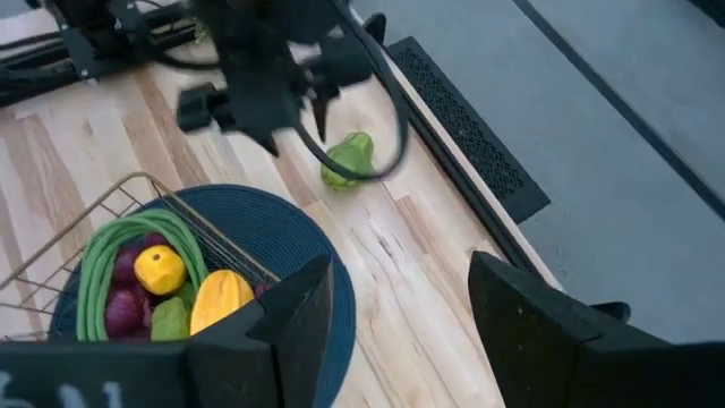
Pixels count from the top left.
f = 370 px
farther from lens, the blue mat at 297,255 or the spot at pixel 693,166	spot at pixel 693,166
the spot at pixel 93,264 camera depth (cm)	40
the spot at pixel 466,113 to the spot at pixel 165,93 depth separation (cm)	37
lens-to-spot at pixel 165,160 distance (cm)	56
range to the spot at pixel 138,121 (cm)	58
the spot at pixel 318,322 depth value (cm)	9
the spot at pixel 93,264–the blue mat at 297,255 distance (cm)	24
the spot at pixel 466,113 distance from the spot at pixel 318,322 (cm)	96
